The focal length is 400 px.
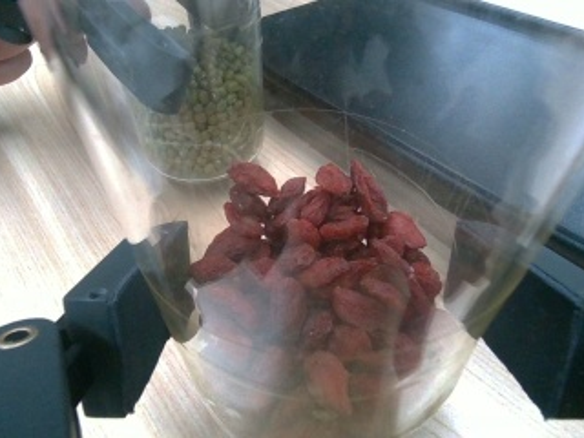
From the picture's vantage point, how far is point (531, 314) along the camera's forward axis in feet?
0.231

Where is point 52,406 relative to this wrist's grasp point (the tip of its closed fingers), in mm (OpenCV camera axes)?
(-36, 16, -66)

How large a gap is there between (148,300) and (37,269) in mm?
101

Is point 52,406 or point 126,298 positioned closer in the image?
point 52,406

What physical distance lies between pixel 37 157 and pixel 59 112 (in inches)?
1.86

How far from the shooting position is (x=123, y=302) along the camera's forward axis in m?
0.067

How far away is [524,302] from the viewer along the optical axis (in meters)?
0.072

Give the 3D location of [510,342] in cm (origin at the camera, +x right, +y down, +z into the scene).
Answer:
(4.2, 2.4, 7.7)

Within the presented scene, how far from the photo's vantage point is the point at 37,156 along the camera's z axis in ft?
0.666

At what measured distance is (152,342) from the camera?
0.258ft

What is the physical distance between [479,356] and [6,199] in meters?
0.204

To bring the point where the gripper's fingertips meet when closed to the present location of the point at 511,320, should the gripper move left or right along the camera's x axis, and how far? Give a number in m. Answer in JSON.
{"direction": "right", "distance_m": 0.035}

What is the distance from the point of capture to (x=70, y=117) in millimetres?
232

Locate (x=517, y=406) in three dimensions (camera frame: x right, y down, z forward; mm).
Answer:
(64, 53, 113)

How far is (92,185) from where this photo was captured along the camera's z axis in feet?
0.610

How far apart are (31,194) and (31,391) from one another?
0.533 ft

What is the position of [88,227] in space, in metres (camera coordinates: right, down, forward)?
(-0.086, 0.004, 0.166)

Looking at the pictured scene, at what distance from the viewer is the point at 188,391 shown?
0.385ft

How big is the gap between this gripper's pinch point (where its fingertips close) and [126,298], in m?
0.058

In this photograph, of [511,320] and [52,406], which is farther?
[511,320]

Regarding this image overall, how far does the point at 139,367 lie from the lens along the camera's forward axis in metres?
0.073

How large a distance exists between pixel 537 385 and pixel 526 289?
0.055 ft
